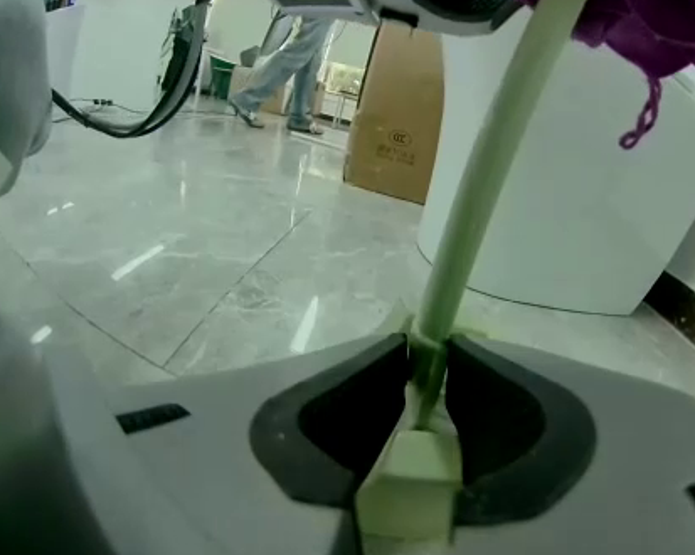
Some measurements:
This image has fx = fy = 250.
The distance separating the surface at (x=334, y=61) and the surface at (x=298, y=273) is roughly 188.5 inches.
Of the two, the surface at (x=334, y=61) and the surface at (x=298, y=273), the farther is the surface at (x=334, y=61).
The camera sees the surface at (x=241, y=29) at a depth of 128.8 inches.
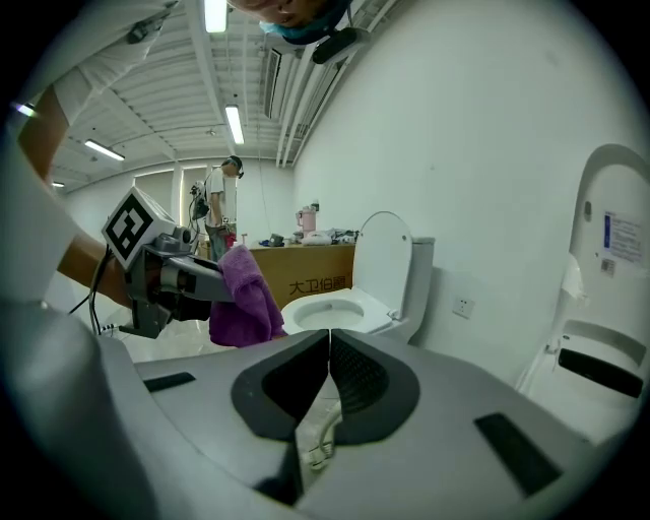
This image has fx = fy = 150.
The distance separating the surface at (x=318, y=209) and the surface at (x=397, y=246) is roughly 72.2 inches.
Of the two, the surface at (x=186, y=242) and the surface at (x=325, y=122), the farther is the surface at (x=325, y=122).
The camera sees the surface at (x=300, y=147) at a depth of 115.9 inches.
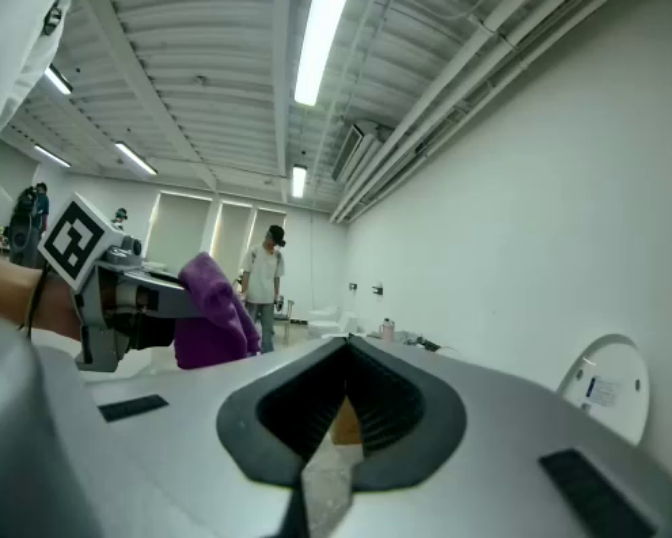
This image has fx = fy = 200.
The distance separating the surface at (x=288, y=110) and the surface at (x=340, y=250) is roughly 137.8 inches.
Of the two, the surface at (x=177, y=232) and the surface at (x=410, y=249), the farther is the surface at (x=177, y=232).
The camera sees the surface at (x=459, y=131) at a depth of 56.4 inches.
